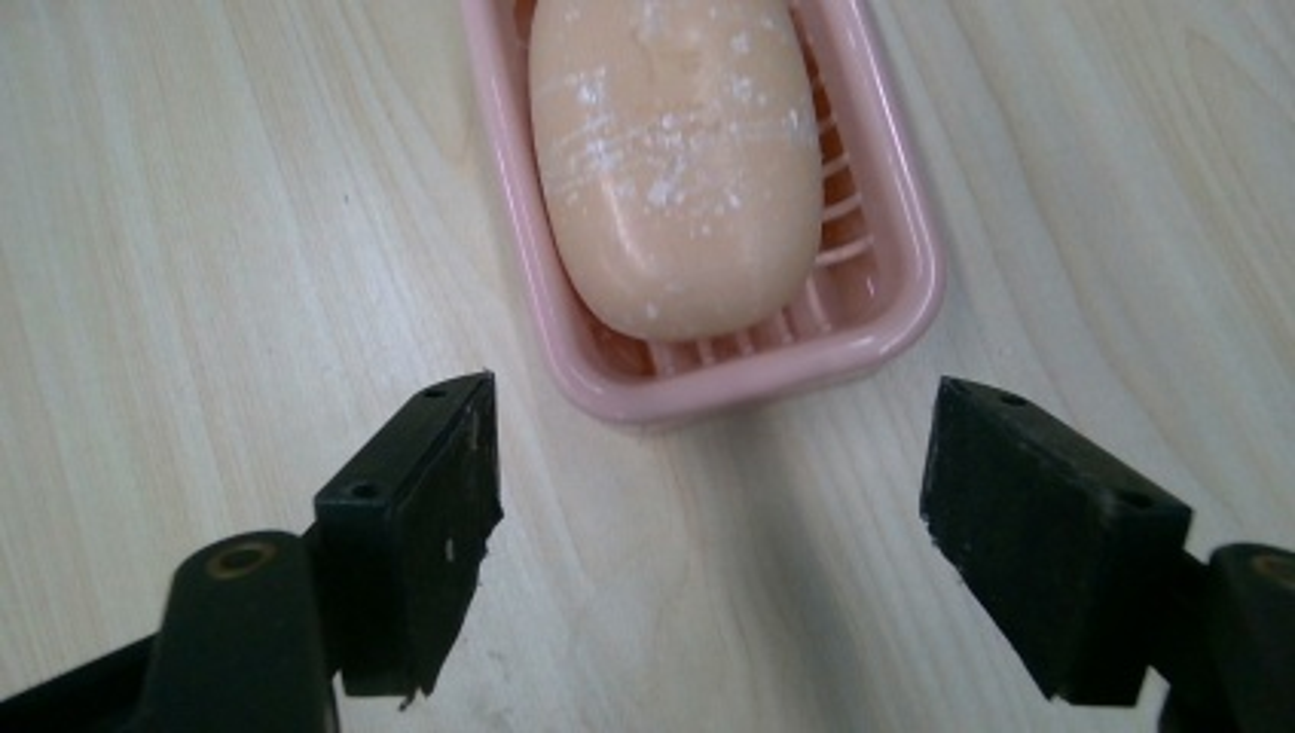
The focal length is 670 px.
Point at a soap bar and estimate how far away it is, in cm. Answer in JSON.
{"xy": [673, 96], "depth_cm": 12.9}
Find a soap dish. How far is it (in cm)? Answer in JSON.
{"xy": [859, 313], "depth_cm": 14.4}
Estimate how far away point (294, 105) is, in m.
0.185
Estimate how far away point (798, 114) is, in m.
0.131
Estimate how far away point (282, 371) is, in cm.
17.6
